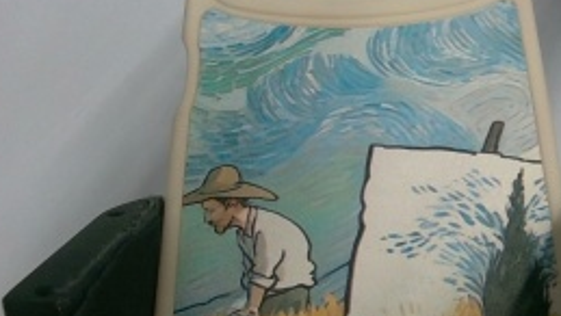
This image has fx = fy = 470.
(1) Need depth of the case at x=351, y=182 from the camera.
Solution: ~8.1 cm
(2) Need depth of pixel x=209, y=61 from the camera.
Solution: ~9.4 cm
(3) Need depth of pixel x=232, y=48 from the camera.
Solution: ~9.4 cm
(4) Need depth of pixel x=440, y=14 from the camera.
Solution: ~9.4 cm
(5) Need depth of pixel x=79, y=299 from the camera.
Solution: ~6.2 cm
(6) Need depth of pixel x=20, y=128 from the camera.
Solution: ~20.1 cm
